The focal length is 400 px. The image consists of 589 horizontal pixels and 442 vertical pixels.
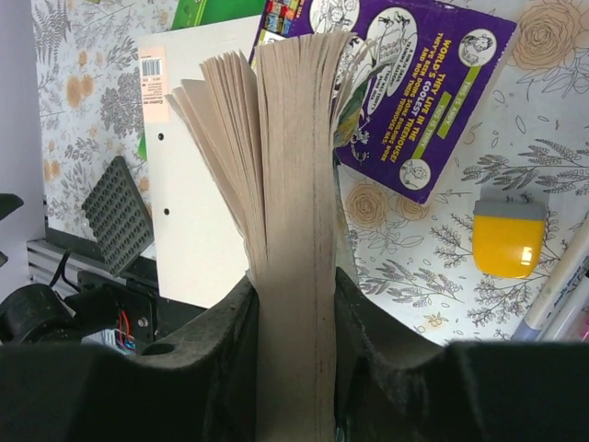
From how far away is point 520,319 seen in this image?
28.6 centimetres

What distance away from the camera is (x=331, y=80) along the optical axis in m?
0.12

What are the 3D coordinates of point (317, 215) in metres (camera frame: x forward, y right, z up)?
(0.114, 0.006, 0.002)

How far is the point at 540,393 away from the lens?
0.102ft

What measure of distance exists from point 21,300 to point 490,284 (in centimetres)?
53.2

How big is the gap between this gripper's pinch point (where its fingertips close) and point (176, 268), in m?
0.36

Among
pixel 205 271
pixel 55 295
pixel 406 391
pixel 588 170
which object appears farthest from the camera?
pixel 55 295

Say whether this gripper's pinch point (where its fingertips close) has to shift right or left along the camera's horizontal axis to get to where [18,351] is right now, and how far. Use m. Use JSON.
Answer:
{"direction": "left", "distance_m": 0.025}

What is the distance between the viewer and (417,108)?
28.7cm

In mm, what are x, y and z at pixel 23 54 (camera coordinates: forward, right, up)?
(725, -493, 302)

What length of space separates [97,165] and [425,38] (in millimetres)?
500

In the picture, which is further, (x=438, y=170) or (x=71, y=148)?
(x=71, y=148)

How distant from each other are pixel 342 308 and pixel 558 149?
0.780 ft

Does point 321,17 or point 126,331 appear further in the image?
point 126,331

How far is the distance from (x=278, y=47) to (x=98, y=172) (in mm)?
556

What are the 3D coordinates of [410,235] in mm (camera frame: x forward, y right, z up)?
(326, 96, -12)

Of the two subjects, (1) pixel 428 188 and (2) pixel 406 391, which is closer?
(2) pixel 406 391

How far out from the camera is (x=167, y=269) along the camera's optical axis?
1.605ft

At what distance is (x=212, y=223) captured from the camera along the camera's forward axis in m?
0.44

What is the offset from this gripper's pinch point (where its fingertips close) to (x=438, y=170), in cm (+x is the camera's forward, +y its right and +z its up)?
(13.6, 10.3, 5.6)

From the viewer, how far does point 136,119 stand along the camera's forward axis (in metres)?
0.52

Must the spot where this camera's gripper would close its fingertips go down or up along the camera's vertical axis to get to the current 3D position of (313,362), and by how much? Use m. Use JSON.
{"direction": "down", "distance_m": 0.020}

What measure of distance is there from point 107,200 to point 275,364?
1.731 ft

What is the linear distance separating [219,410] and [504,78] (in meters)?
0.29

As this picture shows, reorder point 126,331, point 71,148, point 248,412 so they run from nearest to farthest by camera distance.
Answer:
1. point 248,412
2. point 126,331
3. point 71,148

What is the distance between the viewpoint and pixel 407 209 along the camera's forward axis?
1.066 ft

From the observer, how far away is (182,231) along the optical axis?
1.525 feet
